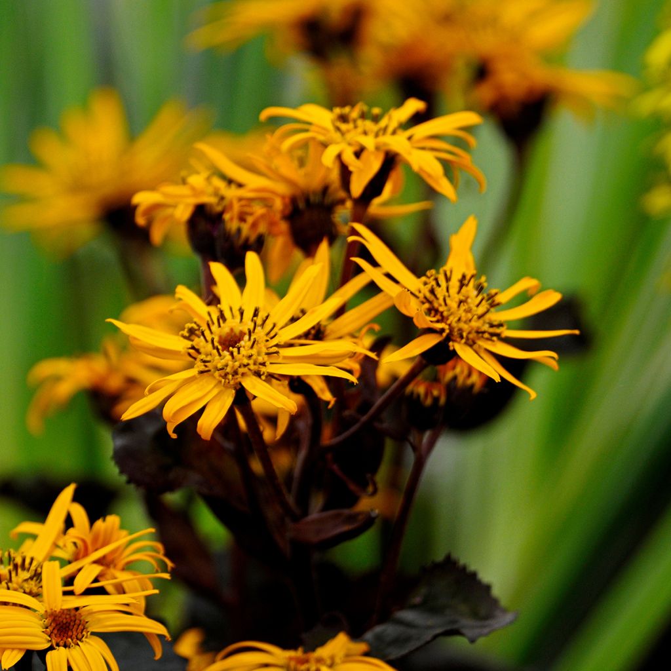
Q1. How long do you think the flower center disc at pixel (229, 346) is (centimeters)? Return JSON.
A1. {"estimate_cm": 2.6}

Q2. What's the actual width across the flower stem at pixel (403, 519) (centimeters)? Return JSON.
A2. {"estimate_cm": 0.4}

